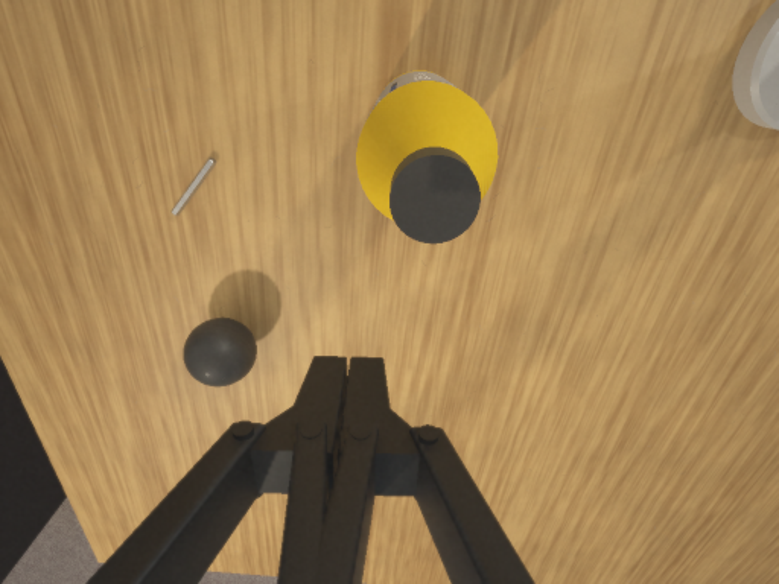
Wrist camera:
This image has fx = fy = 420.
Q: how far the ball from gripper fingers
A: Approximately 256 mm.
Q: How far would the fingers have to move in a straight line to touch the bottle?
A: The gap is 68 mm.
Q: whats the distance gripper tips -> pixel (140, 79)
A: I'd put it at 292 mm.
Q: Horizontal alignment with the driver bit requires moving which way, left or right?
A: Left, that's it.
